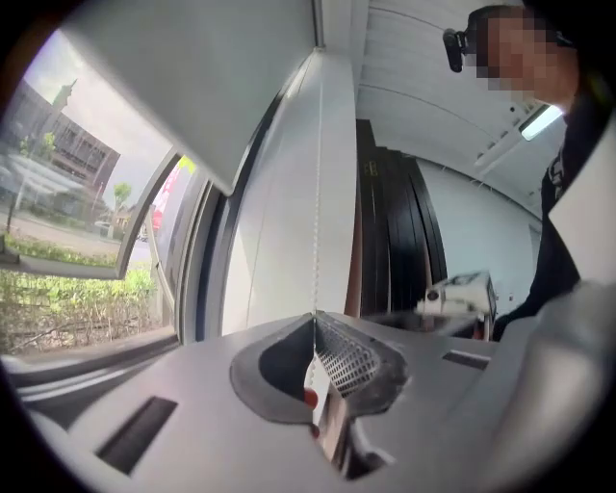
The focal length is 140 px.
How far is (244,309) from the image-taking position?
0.26 meters

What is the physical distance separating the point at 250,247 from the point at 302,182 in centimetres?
17.3

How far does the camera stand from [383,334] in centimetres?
6.6

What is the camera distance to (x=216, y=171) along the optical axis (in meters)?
0.22

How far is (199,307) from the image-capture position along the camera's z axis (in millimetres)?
229

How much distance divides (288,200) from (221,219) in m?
0.14

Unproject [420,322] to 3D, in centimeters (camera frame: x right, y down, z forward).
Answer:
(13.6, 9.4, 14.1)

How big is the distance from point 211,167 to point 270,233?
16.5 centimetres

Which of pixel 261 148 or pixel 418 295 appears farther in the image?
pixel 418 295

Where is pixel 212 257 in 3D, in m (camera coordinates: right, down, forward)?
(-0.185, 0.022, 0.247)

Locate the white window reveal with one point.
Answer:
(280, 212)

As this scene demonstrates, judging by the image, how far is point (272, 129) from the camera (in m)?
0.33

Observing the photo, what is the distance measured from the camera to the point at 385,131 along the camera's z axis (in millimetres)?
1205

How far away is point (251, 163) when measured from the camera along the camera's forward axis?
0.30m

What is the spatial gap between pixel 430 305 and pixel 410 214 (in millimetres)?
391

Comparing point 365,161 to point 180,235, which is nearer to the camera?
point 180,235

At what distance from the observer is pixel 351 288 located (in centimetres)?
30.6

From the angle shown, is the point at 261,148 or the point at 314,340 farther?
the point at 261,148

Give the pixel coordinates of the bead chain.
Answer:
[316,245]
